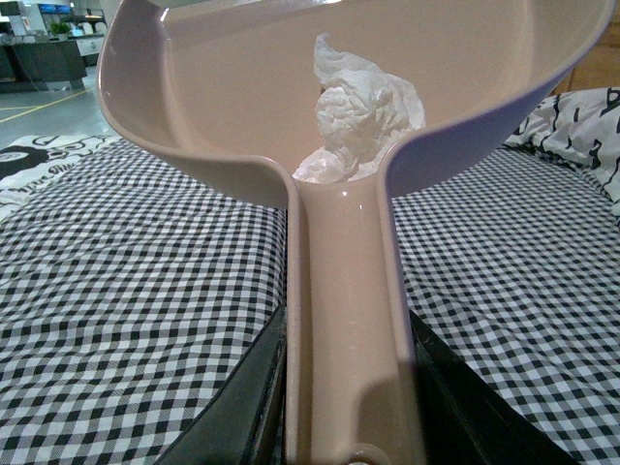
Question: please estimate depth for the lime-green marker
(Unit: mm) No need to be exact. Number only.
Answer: can't see any lime-green marker

Question: Where in the image do you see the trash, and how far from the camera (in mm)?
Answer: (361, 106), 154 millimeters

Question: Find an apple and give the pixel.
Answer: not in frame

